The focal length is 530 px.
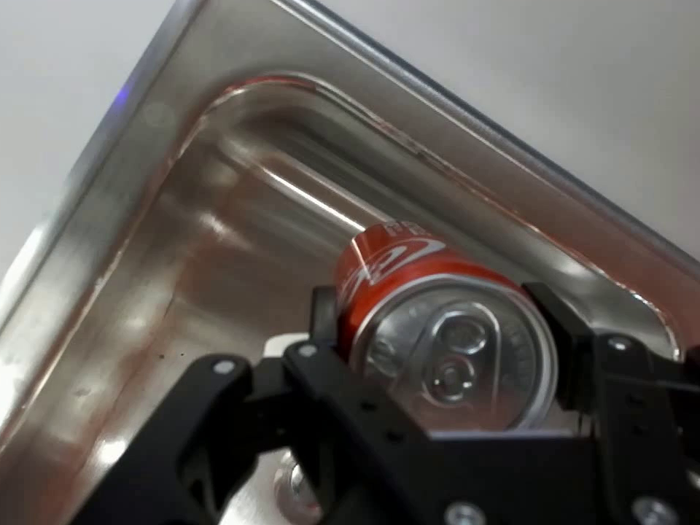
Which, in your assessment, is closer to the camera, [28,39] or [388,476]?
[388,476]

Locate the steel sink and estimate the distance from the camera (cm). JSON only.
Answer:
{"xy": [254, 40], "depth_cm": 24.4}

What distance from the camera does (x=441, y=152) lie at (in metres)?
0.271

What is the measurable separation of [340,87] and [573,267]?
0.531 feet

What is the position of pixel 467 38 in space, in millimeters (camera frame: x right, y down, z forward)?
(58, -111, 268)

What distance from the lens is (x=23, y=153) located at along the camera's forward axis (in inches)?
8.92

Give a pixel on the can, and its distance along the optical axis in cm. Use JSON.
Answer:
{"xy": [400, 256], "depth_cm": 16.7}

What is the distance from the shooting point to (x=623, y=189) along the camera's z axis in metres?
0.296

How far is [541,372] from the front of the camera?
0.497 ft

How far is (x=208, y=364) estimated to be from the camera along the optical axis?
0.377ft

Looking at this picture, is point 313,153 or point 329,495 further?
point 313,153

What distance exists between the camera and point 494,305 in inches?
5.91

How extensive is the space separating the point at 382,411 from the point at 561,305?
7.6 centimetres

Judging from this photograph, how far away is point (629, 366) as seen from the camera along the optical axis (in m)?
0.119

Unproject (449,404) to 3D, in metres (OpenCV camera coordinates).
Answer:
(0.028, 0.041, 0.154)

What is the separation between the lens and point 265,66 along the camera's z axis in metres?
0.246

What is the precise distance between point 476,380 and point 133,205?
0.164m

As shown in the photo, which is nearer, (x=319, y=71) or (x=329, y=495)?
(x=329, y=495)

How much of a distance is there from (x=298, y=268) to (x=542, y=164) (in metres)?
0.154
